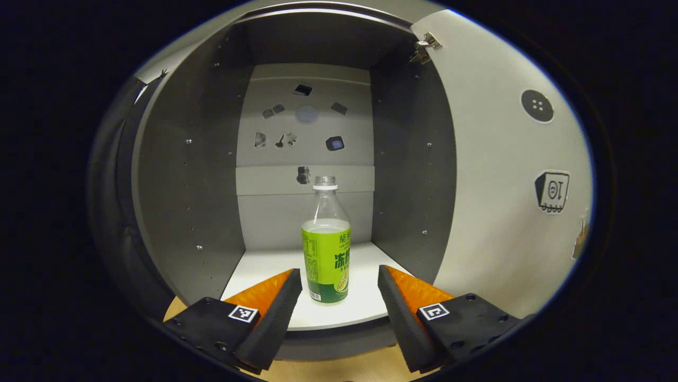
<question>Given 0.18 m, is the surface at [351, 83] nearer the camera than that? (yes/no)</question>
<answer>No.</answer>
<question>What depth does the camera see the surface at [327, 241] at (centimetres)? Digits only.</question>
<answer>18.3</answer>
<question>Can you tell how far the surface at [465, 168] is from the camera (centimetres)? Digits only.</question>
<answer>15.4</answer>
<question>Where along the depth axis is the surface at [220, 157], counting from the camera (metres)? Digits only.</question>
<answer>0.260</answer>
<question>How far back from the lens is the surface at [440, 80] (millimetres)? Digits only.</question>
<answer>161</answer>
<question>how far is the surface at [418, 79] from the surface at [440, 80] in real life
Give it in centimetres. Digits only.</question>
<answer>6.5</answer>
